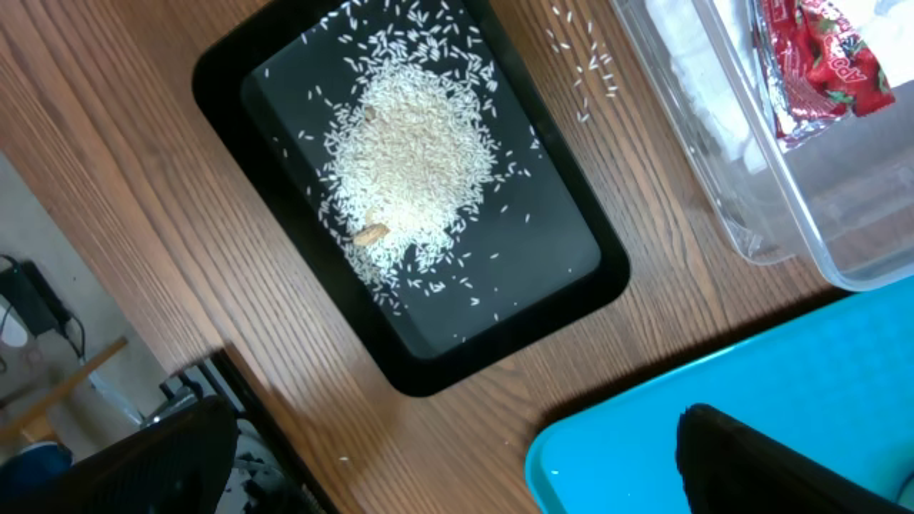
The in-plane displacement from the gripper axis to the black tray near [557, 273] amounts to 7.3 centimetres to the right and 8.9 centimetres down.
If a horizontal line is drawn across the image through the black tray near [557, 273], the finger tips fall below it.
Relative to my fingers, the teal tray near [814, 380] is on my right.
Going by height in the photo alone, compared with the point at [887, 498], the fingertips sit higher.
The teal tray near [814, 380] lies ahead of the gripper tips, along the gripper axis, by 20.5 centimetres.
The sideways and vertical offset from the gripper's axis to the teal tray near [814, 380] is 27.3 centimetres to the right and 16.6 centimetres down.
